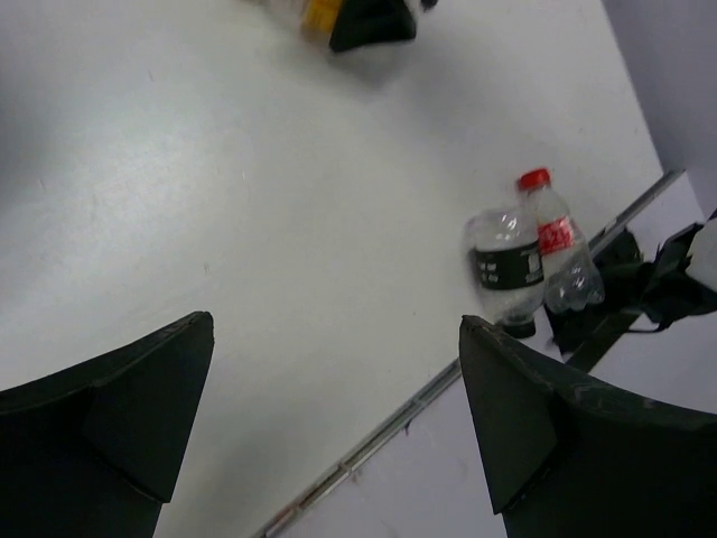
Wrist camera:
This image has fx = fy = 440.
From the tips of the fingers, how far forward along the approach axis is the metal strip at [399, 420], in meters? 0.074
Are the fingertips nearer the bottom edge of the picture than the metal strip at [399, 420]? no
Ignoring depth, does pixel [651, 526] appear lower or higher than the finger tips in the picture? lower
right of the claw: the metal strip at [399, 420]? yes
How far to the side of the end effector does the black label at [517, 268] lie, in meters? 0.164 right
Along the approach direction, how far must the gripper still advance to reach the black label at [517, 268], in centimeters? 19.0
